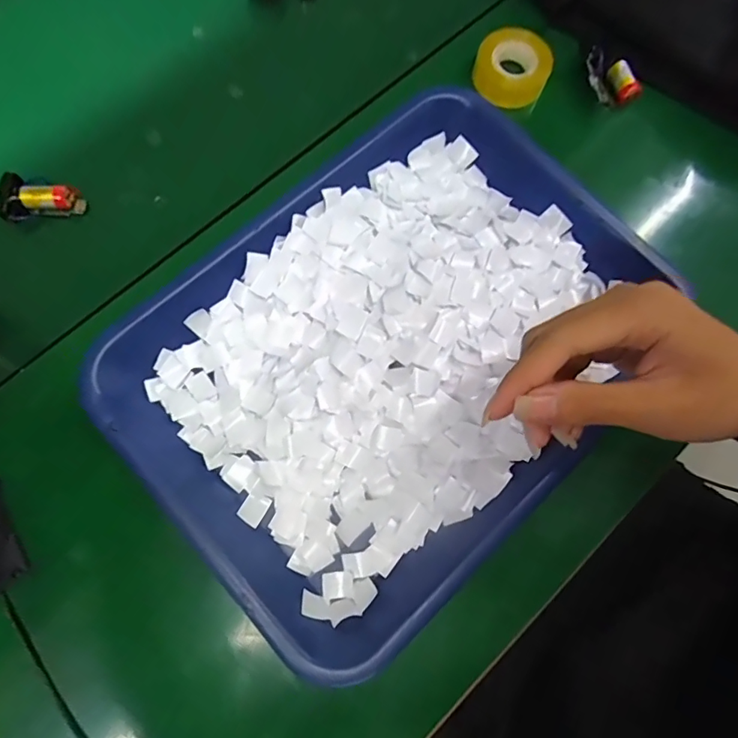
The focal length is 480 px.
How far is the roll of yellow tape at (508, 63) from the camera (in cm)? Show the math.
Edges: (512, 27), (512, 109)
True span ~ 6.5 cm
Span in the image = 109 - 27 = 82 px
Distance = focal length * true span / span in the image = 480 * 6.5 / 82 = 38.0 cm
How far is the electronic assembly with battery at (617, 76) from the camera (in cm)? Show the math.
Edges: (593, 46), (626, 104)
True span ~ 5.1 cm
Span in the image = sqrt((626 - 593)**2 + (104 - 46)**2) = 67 px
Distance = focal length * true span / span in the image = 480 * 5.1 / 67 = 36.5 cm
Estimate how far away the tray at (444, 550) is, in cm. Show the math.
Edges: (193, 543), (568, 171)
True span ~ 34.6 cm
Span in the image = sqrt((568 - 193)**2 + (543 - 171)**2) = 528 px
Distance = focal length * true span / span in the image = 480 * 34.6 / 528 = 31.5 cm
